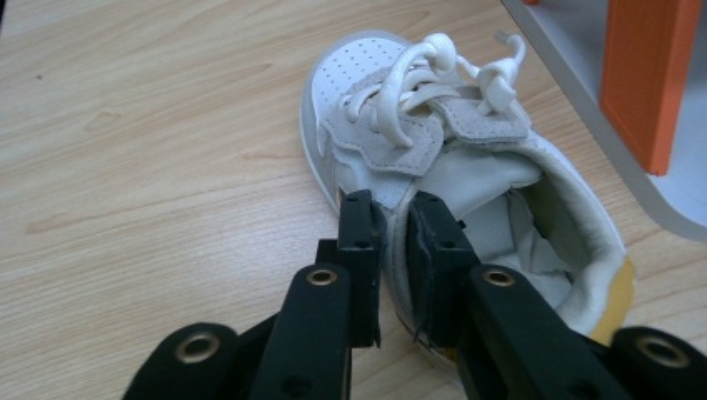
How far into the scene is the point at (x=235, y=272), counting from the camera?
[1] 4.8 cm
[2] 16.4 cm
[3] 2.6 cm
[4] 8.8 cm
[2]
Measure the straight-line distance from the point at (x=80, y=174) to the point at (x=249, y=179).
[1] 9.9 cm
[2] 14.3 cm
[1]
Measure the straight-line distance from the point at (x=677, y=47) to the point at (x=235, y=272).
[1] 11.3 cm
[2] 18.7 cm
[2]
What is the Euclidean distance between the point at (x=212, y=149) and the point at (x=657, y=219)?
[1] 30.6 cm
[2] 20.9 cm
[2]
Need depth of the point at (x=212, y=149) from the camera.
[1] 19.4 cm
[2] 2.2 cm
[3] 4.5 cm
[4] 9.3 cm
[1]
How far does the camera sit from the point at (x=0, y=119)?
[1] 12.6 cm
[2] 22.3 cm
[2]
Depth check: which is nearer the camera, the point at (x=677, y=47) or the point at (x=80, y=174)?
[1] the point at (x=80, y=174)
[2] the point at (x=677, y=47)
[2]
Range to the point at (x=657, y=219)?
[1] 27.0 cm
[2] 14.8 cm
[2]
